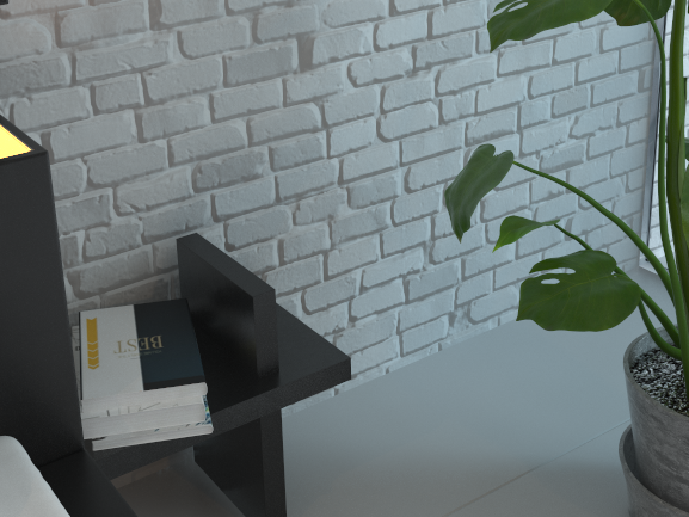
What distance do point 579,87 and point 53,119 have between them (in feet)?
3.91

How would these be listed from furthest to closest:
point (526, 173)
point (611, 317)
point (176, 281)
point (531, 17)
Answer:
point (526, 173), point (176, 281), point (611, 317), point (531, 17)

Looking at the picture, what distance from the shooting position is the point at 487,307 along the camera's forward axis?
235 cm

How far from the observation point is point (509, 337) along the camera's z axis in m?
2.36

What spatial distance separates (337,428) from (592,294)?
633 mm

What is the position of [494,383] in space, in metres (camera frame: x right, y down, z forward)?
(0.30, 0.25, 2.20)

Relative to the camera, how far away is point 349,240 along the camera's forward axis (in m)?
2.04

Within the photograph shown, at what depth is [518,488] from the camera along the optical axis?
1.92 m

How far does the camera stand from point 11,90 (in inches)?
59.9

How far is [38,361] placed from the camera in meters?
1.38

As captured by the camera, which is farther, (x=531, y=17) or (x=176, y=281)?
(x=176, y=281)

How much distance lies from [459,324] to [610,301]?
695 mm

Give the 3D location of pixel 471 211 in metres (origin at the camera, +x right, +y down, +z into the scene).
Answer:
(0.18, -0.07, 1.49)

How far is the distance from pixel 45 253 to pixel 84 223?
1.19 feet

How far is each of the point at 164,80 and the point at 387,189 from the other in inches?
21.9

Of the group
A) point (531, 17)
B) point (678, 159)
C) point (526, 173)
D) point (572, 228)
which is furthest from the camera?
point (572, 228)

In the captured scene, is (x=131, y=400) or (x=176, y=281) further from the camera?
(x=176, y=281)

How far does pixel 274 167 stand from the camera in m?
1.87

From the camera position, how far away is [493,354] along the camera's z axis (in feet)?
7.54

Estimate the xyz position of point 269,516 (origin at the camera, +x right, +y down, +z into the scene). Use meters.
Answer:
(-0.12, 0.41, 1.79)

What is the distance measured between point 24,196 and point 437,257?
1.10 meters

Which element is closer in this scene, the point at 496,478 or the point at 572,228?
the point at 496,478

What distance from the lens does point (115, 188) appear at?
169 centimetres
